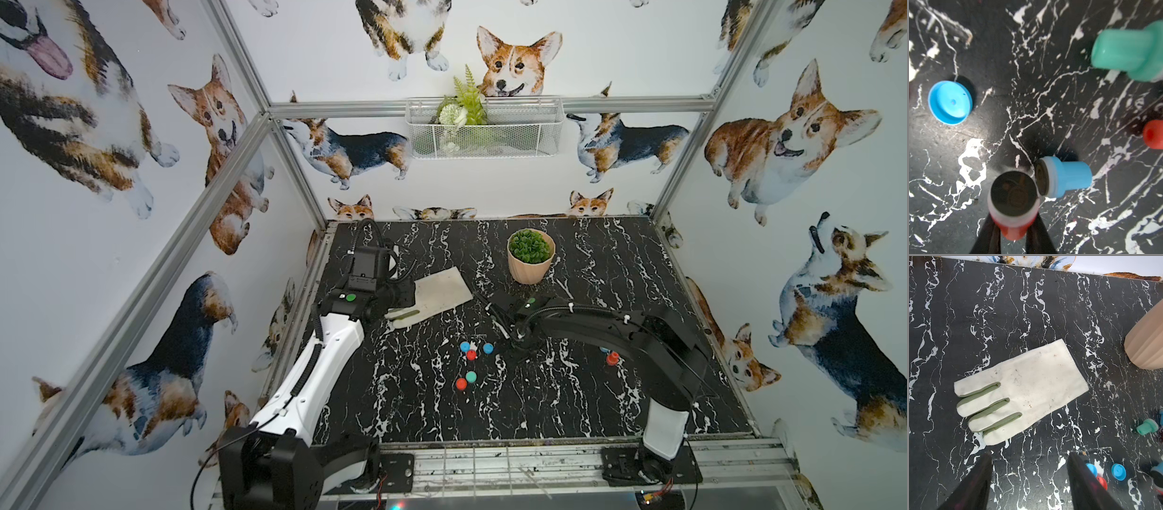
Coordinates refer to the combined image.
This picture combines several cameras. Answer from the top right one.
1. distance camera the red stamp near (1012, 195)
About 0.067 metres
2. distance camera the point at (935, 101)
About 0.085 metres
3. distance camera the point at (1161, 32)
About 0.077 metres
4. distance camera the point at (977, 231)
About 0.130 metres
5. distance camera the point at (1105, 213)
About 0.139 metres
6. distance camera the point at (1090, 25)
About 0.090 metres
